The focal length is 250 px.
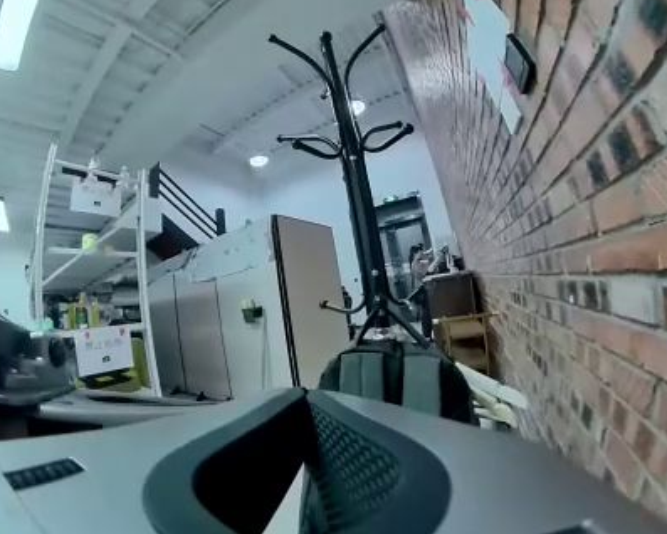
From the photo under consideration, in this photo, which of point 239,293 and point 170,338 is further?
point 170,338

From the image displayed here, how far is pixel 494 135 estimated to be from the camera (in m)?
0.664

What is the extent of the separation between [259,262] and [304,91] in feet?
13.332

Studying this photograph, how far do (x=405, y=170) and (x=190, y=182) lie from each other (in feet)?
15.380

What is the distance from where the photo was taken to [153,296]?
3194 mm

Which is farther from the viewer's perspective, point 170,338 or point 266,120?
point 266,120

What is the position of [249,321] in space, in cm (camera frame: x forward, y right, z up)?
(210.2, -72.7, -47.7)

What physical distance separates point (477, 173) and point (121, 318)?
2202 mm

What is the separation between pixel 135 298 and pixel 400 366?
14.909 ft

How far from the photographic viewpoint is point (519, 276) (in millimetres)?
783

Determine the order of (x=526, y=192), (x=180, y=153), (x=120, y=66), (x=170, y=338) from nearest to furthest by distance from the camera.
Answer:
(x=526, y=192), (x=120, y=66), (x=170, y=338), (x=180, y=153)

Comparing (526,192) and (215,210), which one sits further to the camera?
(215,210)

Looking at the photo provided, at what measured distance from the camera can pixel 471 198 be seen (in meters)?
1.514

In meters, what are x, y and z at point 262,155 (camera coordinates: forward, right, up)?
(6.191, -1.831, 2.951)

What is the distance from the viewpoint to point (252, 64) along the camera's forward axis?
1.310 metres

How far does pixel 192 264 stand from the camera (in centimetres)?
268.0

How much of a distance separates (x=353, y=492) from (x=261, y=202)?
681.0 centimetres

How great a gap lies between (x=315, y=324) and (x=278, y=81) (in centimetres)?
457.7

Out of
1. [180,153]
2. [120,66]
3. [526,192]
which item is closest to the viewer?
[526,192]

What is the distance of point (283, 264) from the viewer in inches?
78.32

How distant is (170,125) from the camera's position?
163.8 cm

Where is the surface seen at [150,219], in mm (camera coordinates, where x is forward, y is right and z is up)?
(3466, -2931, 778)

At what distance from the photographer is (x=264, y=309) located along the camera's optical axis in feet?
6.753
